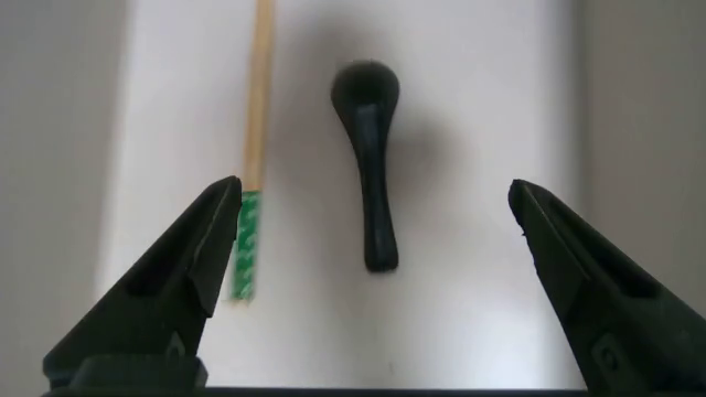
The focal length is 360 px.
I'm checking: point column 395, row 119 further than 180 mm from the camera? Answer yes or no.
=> yes
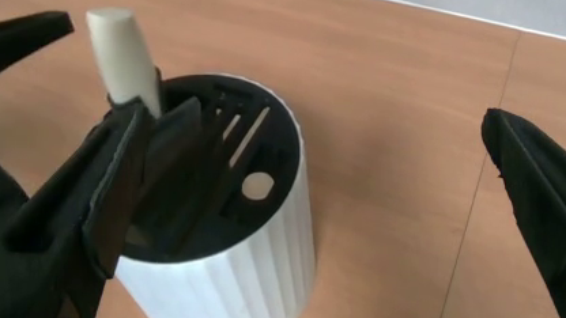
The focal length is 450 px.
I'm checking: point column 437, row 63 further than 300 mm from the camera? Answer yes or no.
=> yes
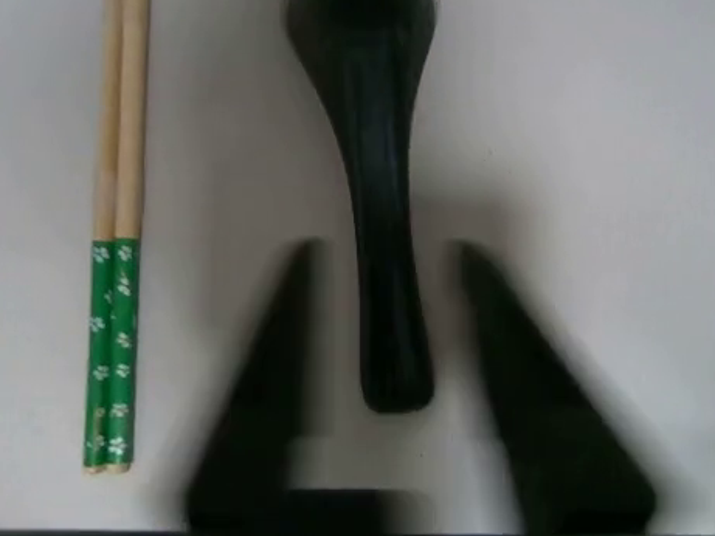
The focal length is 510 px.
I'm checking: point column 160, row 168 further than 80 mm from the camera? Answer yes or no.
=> yes
